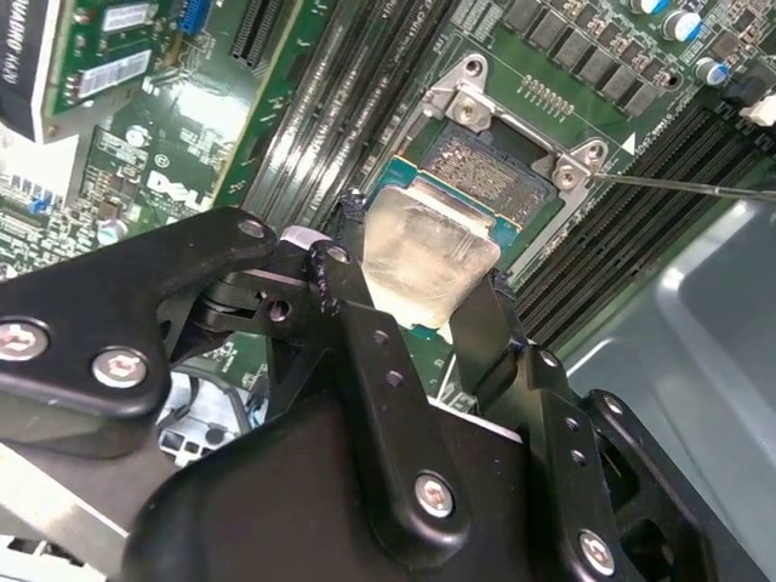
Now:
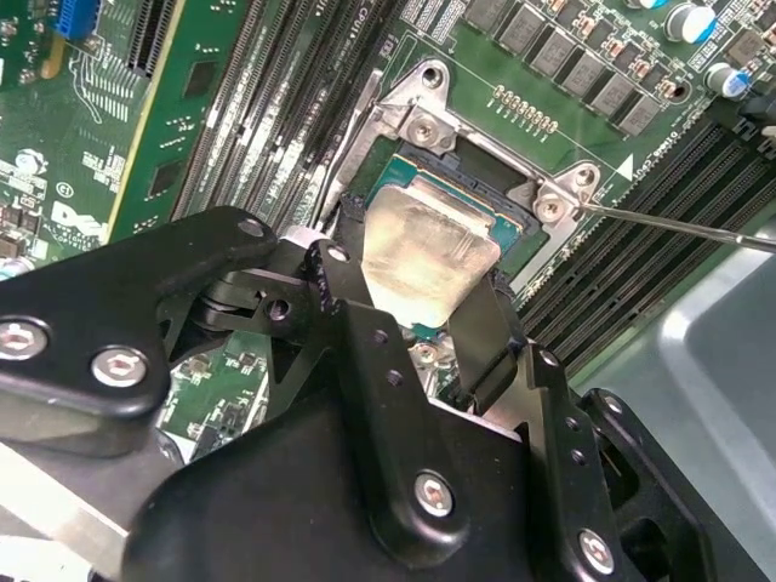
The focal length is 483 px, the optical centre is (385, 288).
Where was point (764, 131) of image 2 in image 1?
[741, 112]
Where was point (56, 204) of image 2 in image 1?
[153, 173]
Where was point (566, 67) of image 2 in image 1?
[582, 60]
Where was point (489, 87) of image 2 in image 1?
[519, 77]
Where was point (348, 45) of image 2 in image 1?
[407, 41]
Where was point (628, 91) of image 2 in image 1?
[631, 80]
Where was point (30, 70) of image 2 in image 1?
[161, 60]
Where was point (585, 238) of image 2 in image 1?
[594, 204]
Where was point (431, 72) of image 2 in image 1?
[472, 63]
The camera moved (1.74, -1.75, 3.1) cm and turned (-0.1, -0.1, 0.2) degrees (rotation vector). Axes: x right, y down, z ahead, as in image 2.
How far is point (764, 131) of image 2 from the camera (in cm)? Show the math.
Match in image 1: (741, 112)
Lens distortion: small
Corrected for the turn = (741, 112) rotated by (0.1, 0.1, -0.2) degrees = (742, 110)
Disparity in x = 742 - 764 = -22 px
Pixels from centre = 742 - 385 = 357 px
Depth = (focal length × move right - pixels from centre × move ahead) / disparity = (483 × 1.74 - 357 × 3.1) / (-22) = (840.42 - 1106.7) / (-22) = -266.28 / (-22) = 12.1 cm
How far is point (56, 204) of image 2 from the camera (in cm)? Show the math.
Match in image 1: (153, 173)
Lens distortion: small
Corrected for the turn = (153, 173) rotated by (0.1, 0.1, -0.2) degrees = (154, 173)
Disparity in x = 154 - 56 = 98 px
Pixels from centre = 154 - 385 = -231 px
Depth = (focal length × move right - pixels from centre × move ahead) / disparity = (483 × 1.74 - (-231) × 3.1) / 98 = (840.42 - (-716.1)) / 98 = 1556.52 / 98 = 15.9 cm
